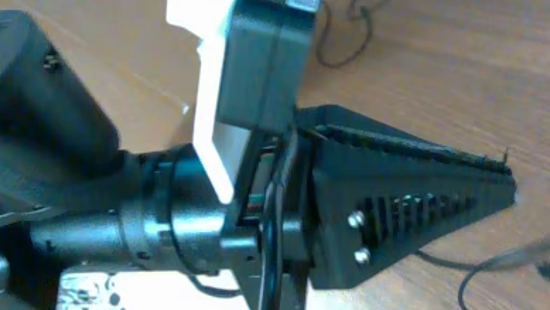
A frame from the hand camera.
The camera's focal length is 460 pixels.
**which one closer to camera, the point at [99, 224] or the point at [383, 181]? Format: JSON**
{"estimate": "point at [383, 181]"}

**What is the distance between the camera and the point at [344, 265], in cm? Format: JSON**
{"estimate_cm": 18.1}

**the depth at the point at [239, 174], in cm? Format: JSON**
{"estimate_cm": 16.7}

